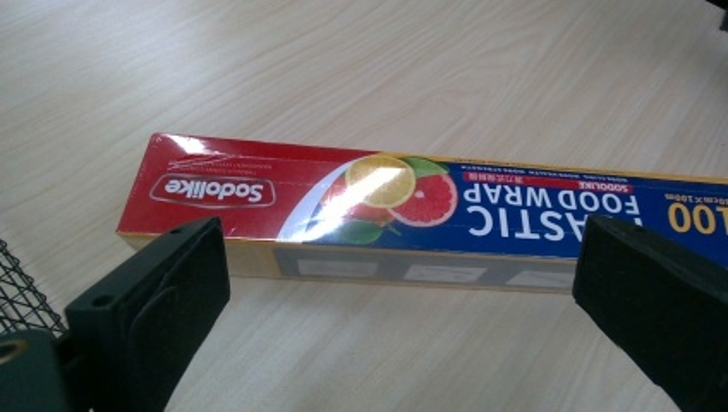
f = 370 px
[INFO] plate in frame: N.
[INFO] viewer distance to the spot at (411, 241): 0.159 metres.
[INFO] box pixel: (385, 205)
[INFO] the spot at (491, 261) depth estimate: 0.166 metres.
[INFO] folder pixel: Not in view.
